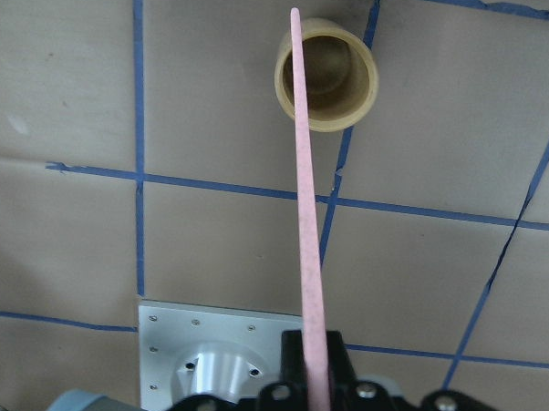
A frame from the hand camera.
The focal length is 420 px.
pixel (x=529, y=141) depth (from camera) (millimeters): 480
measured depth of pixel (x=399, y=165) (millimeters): 498
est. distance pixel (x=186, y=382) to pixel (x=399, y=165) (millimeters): 418
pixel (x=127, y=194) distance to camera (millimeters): 525
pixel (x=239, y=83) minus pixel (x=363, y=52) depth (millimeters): 132
